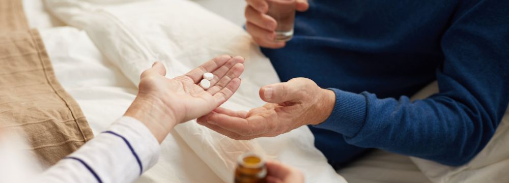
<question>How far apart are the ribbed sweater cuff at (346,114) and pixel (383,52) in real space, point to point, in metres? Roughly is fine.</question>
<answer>roughly 0.3 m</answer>
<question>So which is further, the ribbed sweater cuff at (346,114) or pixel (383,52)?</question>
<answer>pixel (383,52)</answer>
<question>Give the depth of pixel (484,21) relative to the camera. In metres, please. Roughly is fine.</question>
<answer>roughly 1.2 m</answer>
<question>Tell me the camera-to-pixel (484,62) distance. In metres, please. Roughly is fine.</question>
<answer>roughly 1.2 m</answer>
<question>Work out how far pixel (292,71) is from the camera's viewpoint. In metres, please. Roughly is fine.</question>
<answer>roughly 1.4 m</answer>
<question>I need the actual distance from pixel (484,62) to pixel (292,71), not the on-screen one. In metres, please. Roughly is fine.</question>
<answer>roughly 0.4 m</answer>
